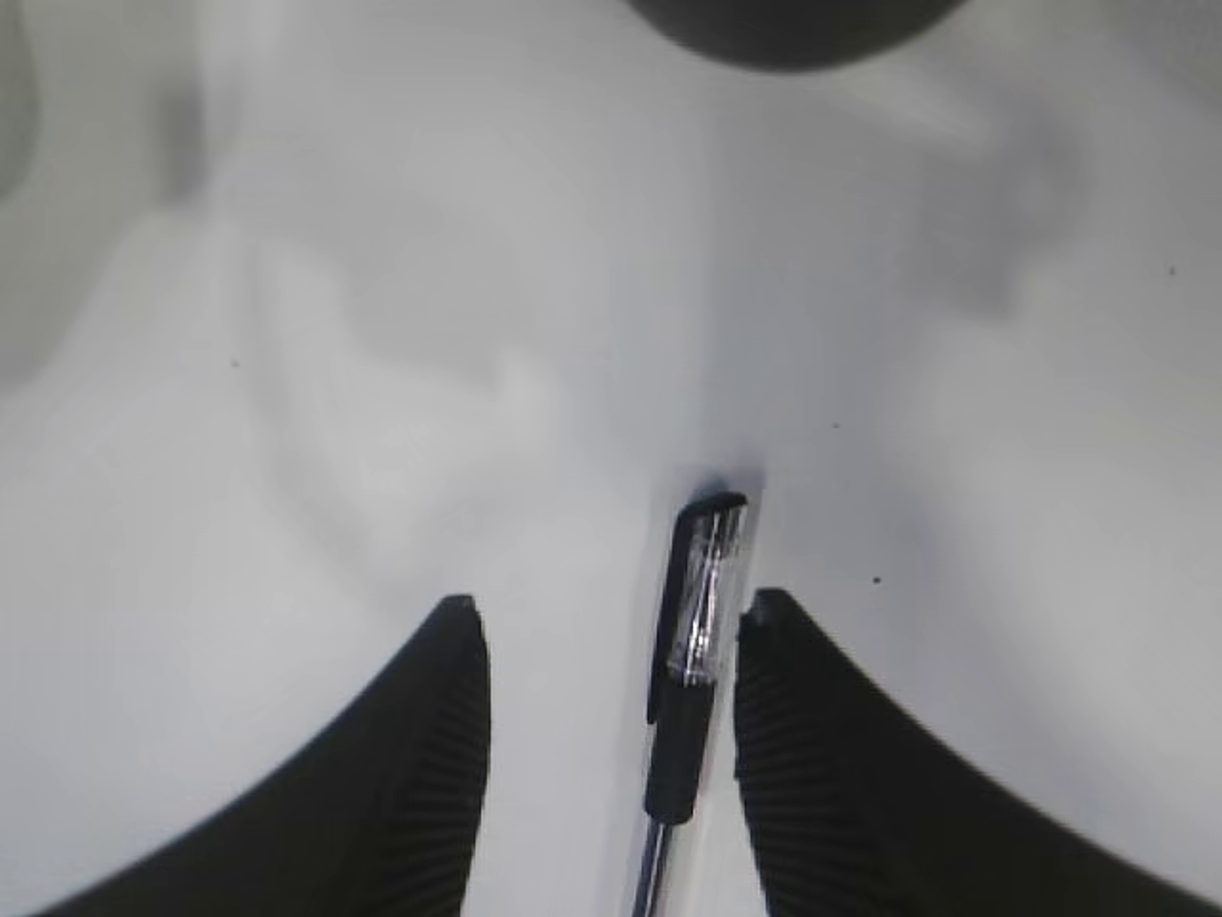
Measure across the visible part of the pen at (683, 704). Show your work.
True size ~ 1.3 cm
Edge pixels: (651, 699), (711, 709)
Apparent size = sqrt((711 - 651)**2 + (709 - 699)**2) = 61 px
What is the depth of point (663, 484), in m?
0.181
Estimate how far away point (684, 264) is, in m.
0.172
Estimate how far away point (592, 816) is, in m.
0.200
